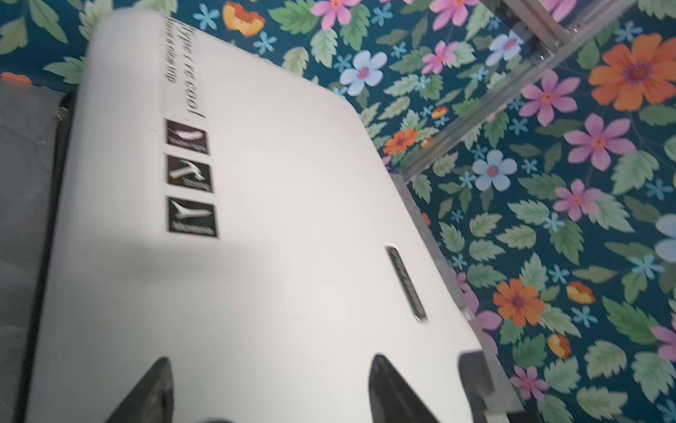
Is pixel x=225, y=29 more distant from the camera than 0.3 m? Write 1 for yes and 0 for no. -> 1
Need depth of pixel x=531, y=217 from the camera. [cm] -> 74.7 cm
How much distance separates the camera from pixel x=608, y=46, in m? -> 0.673 m
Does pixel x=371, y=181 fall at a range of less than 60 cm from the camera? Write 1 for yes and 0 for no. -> 1
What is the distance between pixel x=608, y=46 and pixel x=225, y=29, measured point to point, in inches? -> 27.3 in
